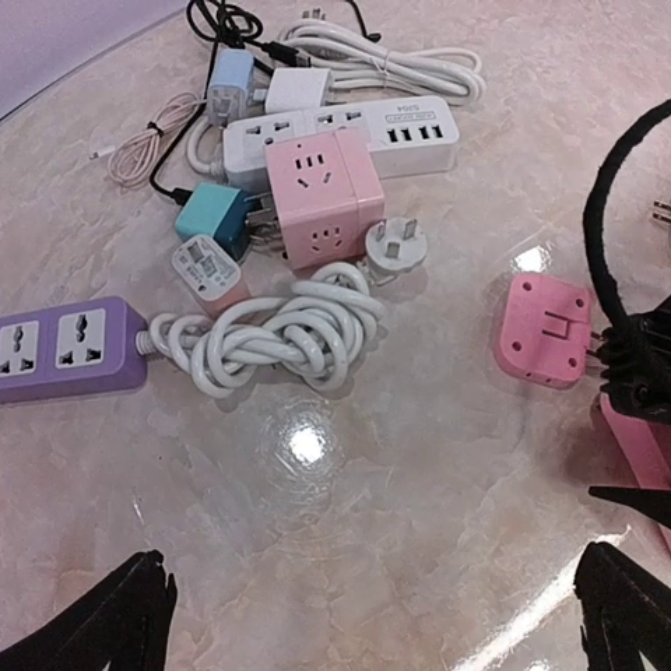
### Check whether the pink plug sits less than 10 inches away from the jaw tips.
yes

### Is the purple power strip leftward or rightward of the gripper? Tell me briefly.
From what I can see, left.

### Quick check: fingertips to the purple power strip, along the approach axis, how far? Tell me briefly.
6.4 inches from the fingertips.

